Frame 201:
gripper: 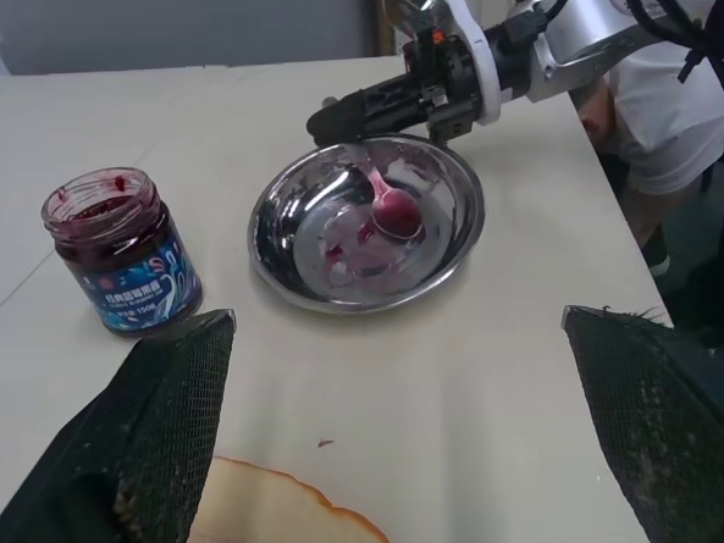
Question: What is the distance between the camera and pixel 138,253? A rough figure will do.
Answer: 9 in

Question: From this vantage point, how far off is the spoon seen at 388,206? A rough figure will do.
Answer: 12 in

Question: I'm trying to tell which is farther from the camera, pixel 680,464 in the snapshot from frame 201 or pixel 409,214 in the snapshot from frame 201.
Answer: pixel 409,214 in the snapshot from frame 201

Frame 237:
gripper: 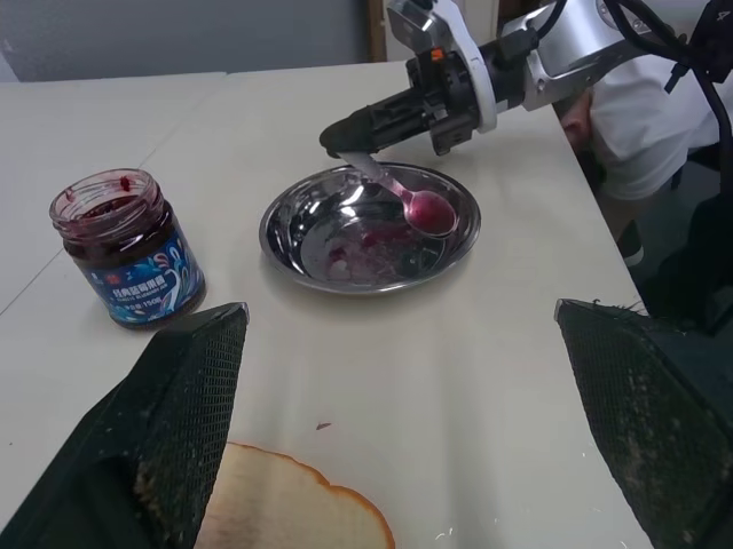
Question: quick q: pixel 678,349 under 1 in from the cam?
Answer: no

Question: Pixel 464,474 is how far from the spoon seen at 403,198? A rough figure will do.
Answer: 8 in

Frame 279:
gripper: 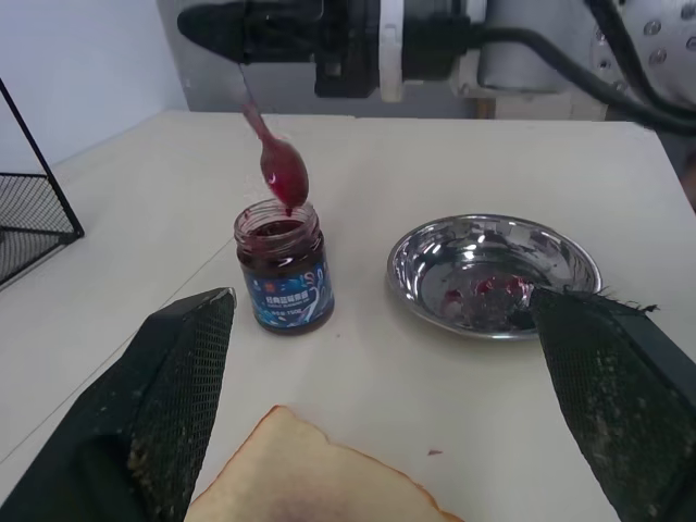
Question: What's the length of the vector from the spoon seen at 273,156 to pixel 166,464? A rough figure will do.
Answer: 8 in

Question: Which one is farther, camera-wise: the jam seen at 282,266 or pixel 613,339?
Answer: the jam seen at 282,266

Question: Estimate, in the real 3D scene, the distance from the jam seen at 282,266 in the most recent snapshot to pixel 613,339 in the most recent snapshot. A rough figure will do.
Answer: 8 in

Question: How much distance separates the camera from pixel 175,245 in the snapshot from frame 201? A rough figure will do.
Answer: 10 in

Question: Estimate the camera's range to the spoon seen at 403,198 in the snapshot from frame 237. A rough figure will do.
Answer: 13 in

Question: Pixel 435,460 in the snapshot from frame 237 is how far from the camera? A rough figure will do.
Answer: 8 in

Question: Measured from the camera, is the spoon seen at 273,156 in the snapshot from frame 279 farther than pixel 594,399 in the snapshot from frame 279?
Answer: yes

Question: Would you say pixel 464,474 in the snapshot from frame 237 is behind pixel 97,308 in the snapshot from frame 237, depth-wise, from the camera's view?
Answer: no

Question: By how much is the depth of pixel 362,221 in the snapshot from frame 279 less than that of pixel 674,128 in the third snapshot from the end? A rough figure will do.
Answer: 13 in

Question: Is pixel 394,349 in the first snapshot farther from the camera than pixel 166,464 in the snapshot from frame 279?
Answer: yes

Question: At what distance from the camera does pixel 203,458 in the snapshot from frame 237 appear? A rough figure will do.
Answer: 3 in

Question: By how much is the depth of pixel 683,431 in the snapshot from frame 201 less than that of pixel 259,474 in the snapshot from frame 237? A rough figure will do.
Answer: 5 in

